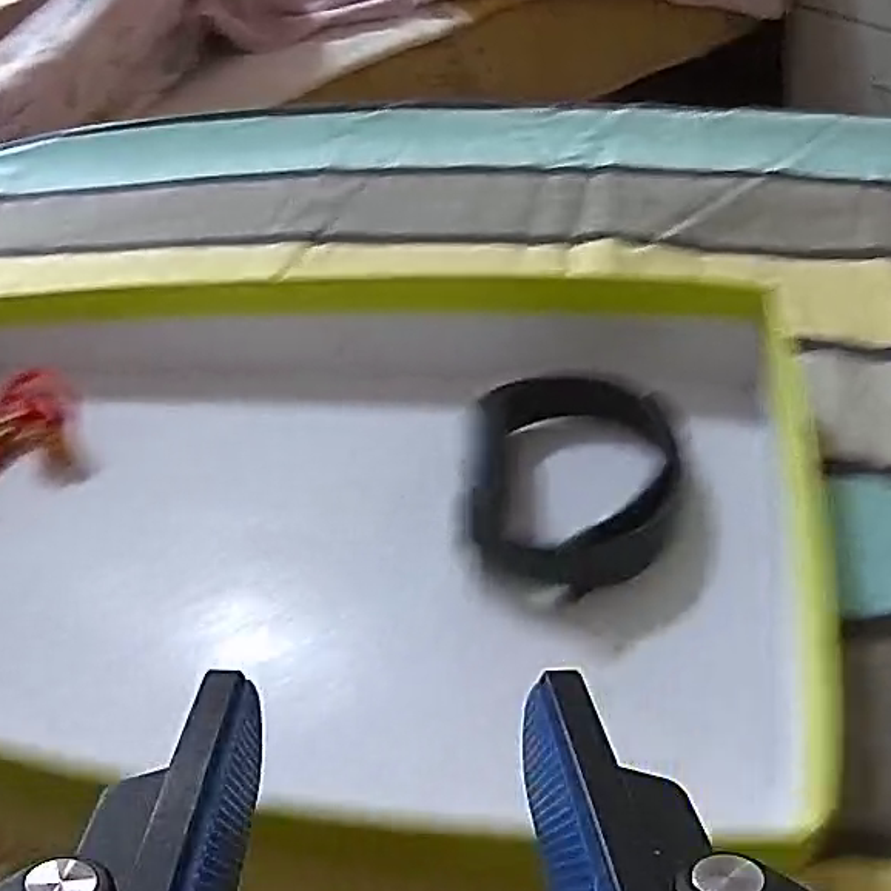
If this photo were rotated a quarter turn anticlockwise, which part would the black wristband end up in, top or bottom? top
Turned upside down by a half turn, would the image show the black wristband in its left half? yes
